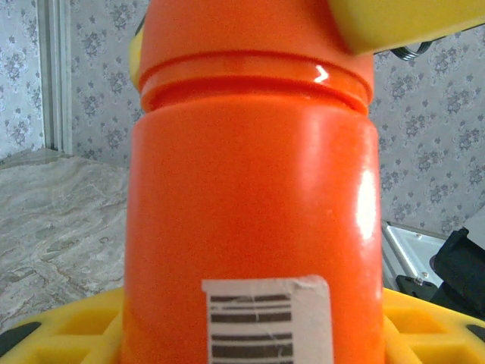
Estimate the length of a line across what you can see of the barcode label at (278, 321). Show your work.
Physical size ≈ 2.0 cm
Endpoints: (207, 324), (330, 319)
Size in pixels = √((330 - 207)² + (324 - 319)²) = 123 px
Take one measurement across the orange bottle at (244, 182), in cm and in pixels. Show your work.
Physical size ≈ 4.9 cm
Endpoints: (130, 182), (379, 182)
Size in pixels = 379 - 130 = 249 px
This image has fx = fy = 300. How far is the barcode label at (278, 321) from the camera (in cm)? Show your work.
Distance from the camera = focal length · physical size / size in pixels = 300 · 2.0 / 123 = 4.9 cm
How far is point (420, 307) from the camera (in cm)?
6.9
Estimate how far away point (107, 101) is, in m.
0.659
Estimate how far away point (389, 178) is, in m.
0.664
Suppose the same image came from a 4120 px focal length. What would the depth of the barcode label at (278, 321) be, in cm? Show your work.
Distance from the camera = focal length · physical size / size in pixels = 4120 · 2.0 / 123 = 67.0 cm
